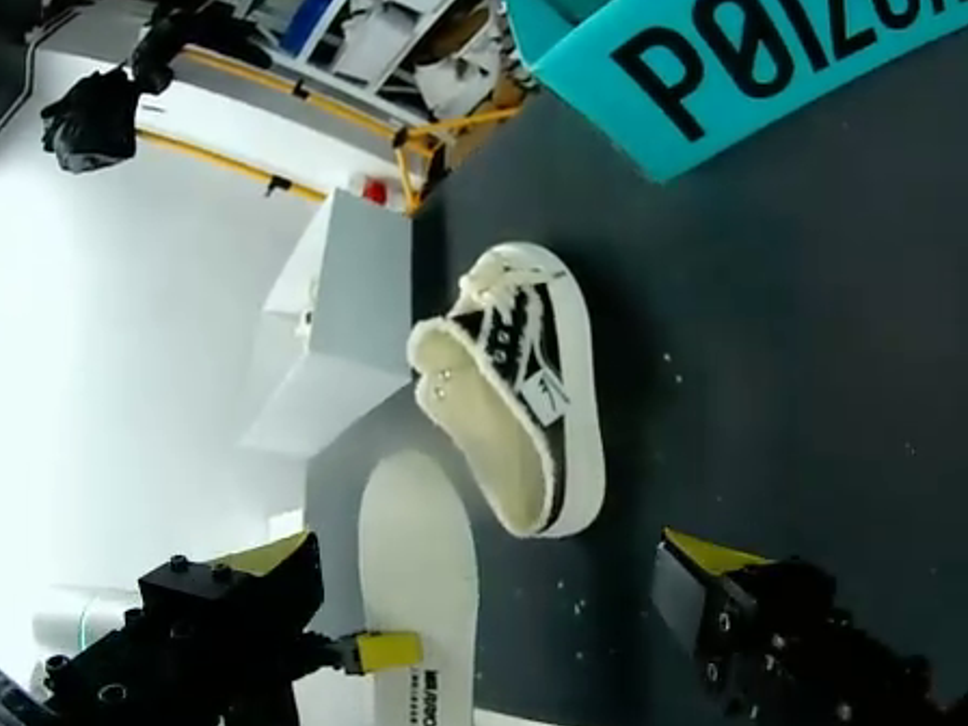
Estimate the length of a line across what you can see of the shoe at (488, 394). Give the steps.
Actual size ≈ 13.1 cm
Edges: (418, 402), (592, 383)
Size in the image = √((592 − 418)² + (402 − 383)²) = 175 px
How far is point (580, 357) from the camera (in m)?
0.34
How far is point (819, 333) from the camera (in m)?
0.22
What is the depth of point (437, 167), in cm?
227.6
